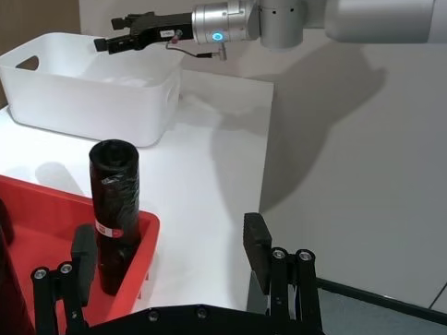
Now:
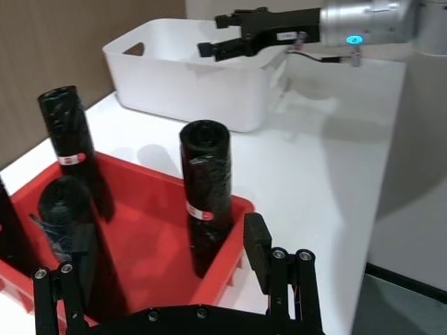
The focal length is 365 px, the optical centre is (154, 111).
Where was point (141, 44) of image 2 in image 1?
[35, 58]
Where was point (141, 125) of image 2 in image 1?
[37, 142]
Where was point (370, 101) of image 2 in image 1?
[248, 115]
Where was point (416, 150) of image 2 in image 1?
[282, 157]
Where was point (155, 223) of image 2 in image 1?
[59, 244]
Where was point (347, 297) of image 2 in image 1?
[239, 293]
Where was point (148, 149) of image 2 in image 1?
[46, 168]
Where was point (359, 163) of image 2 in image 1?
[242, 172]
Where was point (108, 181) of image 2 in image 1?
[6, 204]
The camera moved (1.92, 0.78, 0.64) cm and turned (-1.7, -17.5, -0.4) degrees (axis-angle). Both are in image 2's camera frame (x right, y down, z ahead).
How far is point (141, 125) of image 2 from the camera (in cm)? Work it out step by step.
Match in image 1: (37, 142)
Lens distortion: small
Corrected for the turn = (37, 142) rotated by (1.7, 17.5, 0.4) degrees = (152, 129)
Parallax in x = 152 - 141 = 11 px
Pixels from centre = 152 - 154 = -2 px
Depth = (focal length * move right - pixels from centre * move ahead) / parallax = (365 * 1.92 - (-2) * 0.64) / 11 = (700.8 - (-1.28)) / 11 = 702.08 / 11 = 63.8 cm
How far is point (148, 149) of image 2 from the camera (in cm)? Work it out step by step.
Match in image 1: (46, 168)
Lens distortion: small
Corrected for the turn = (46, 168) rotated by (1.7, 17.5, 0.4) degrees = (160, 154)
Parallax in x = 160 - 148 = 12 px
Pixels from centre = 160 - 154 = 6 px
Depth = (focal length * move right - pixels from centre * move ahead) / parallax = (365 * 1.92 - 6 * 0.64) / 12 = (700.8 - 3.84) / 12 = 696.96 / 12 = 58.1 cm
